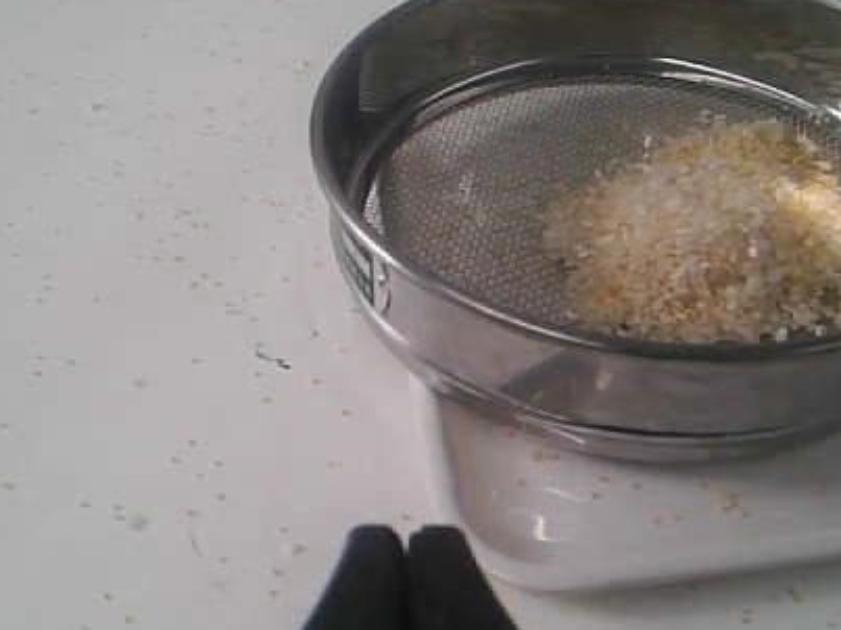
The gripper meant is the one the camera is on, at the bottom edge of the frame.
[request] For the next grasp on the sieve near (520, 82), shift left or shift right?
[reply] right
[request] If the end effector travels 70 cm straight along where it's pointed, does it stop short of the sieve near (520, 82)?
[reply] no
